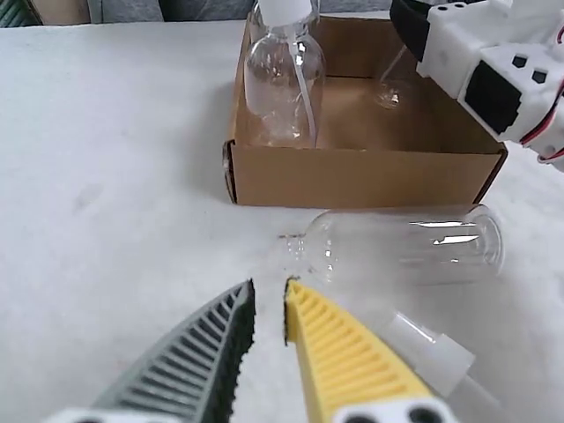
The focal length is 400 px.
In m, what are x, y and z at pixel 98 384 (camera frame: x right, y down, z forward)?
(-0.081, 0.075, 0.176)

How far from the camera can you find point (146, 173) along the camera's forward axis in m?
0.257

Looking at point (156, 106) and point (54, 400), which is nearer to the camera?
point (54, 400)

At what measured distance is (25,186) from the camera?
0.248 m

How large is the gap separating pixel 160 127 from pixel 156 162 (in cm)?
3.7

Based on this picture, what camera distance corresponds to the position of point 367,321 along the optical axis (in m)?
0.196

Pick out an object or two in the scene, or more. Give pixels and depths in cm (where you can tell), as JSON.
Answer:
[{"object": "brown cardboard box", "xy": [352, 176], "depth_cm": 21.5}, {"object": "uncapped clear bottle", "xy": [405, 248]}]

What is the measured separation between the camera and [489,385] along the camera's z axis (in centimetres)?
17.8

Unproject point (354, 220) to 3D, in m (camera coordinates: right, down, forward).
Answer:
(0.042, 0.004, 0.232)

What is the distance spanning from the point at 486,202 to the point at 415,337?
106mm

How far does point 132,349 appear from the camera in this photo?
0.609 ft

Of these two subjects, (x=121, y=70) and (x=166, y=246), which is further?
(x=121, y=70)

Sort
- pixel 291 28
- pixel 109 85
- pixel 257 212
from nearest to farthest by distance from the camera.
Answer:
pixel 291 28
pixel 257 212
pixel 109 85

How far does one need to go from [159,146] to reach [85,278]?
0.344ft

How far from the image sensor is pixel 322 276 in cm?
21.1

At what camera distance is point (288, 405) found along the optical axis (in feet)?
0.564

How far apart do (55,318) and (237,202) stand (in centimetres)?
11.0

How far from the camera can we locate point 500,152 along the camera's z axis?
21.3cm
